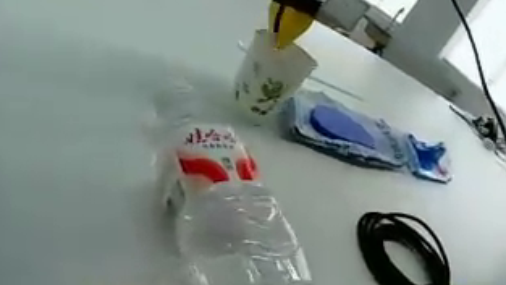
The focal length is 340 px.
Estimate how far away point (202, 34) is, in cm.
45.8
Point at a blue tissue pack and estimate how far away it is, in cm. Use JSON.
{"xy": [316, 120], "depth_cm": 41.2}
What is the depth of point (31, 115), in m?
0.180
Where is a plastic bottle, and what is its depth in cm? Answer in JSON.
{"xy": [244, 263], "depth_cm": 15.9}
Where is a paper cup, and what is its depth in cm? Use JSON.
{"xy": [274, 75], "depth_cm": 31.2}
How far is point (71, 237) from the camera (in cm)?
14.5
